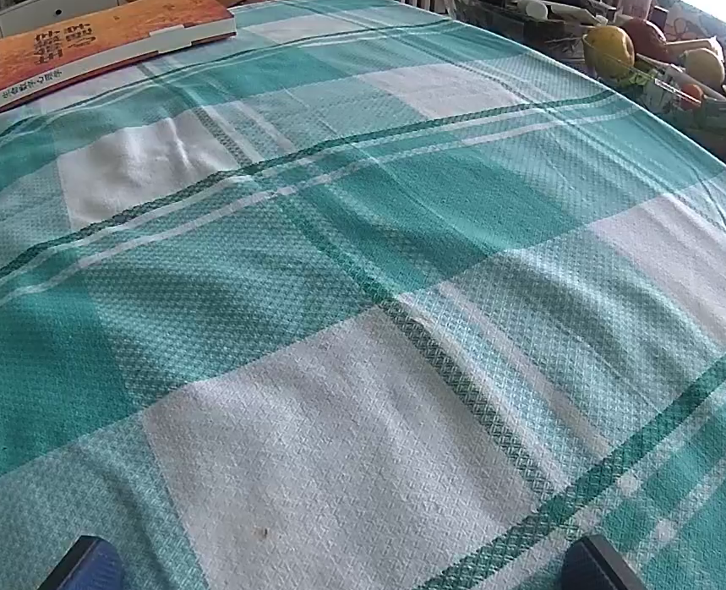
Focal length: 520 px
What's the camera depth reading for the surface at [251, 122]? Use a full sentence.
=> The camera is separated from the surface at [251, 122] by 24.9 centimetres.
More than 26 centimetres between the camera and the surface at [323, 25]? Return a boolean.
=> True
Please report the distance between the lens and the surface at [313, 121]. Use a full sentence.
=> As far as I can tell, the surface at [313, 121] is 25.0 centimetres from the camera.
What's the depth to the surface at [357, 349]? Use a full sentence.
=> The distance from the camera to the surface at [357, 349] is 14.5 centimetres.
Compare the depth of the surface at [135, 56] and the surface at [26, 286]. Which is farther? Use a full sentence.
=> In terms of distance to the camera, between the surface at [135, 56] and the surface at [26, 286] the larger belongs to the surface at [135, 56].
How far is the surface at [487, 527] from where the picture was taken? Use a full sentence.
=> Relative to the camera, the surface at [487, 527] sits at a depth of 10.8 centimetres.
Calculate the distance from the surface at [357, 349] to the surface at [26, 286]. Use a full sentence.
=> Between the surface at [357, 349] and the surface at [26, 286], the distance is 12.6 centimetres.
